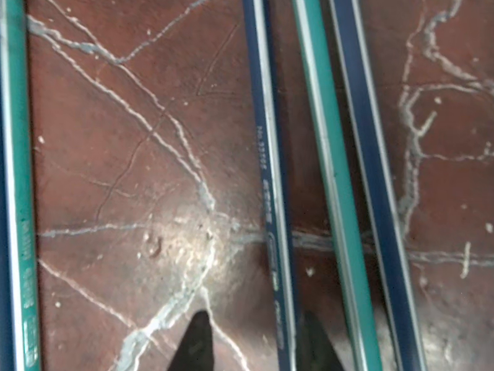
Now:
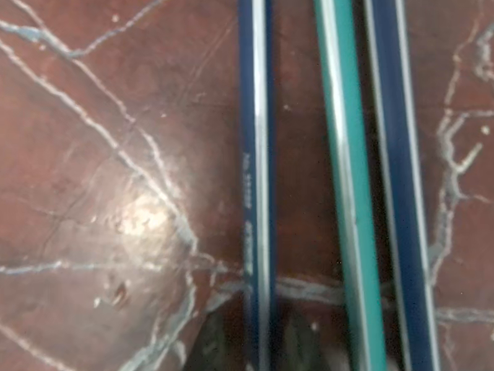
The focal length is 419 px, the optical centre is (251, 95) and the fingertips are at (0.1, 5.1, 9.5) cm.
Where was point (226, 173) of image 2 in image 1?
[234, 146]
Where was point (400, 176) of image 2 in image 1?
[368, 140]
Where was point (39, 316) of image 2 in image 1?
[95, 268]
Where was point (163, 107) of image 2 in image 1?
[185, 97]
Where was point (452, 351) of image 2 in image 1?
[428, 289]
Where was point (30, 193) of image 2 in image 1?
[88, 169]
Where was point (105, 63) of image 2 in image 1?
[142, 66]
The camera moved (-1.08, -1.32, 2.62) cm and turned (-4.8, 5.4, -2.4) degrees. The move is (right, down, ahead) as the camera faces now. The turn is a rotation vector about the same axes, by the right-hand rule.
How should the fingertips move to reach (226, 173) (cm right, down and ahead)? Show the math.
Same point in image 1: (234, 146)
Lens distortion: small
Without the rotation = (234, 146) rotated by (4.8, -5.4, 2.4) degrees = (193, 109)
Parallax in y = 109 - 173 = -64 px
Pixels from centre = 109 - 95 = 14 px
Depth = (focal length × move down - pixels from centre × move ahead) / parallax = (419 × (-1.32) - 14 × 2.62) / (-64) = (-553.08 - 36.68) / (-64) = -589.76 / (-64) = 9.2 cm
Right of the camera = (x - centre x) × depth / focal length = (226 - 251) × 9.2 / 419 = -0.5 cm
Down from the camera = (y - centre y) × depth / focal length = (173 - 95) × 9.2 / 419 = 1.7 cm
Offset = (right, down, depth) - fingertips = (-0.5, 1.7, 9.2) - (0.1, 5.1, 9.5) = (-0.6, -3.4, -0.3) cm
Would the fingertips close on that exact spot? no
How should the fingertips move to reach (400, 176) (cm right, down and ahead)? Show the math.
Same point in image 1: (368, 140)
Lens distortion: small
Without the rotation = (368, 140) rotated by (4.8, -5.4, 2.4) degrees = (325, 108)
Parallax in x = 325 - 400 = -75 px
Pixels from centre = 325 - 251 = 74 px
Depth = (focal length × move right - pixels from centre × move ahead) / parallax = (419 × (-1.08) - 74 × 2.62) / (-75) = (-452.52 - 193.88) / (-75) = -646.4 / (-75) = 8.6 cm
Right of the camera ≈ 3.1 cm
Down from the camera ≈ 1.5 cm
Offset = (right, down, depth) - fingertips = (3.1, 1.5, 8.6) - (0.1, 5.1, 9.5) = (3.0, -3.6, -0.9) cm
Would the fingertips close on that exact spot? no
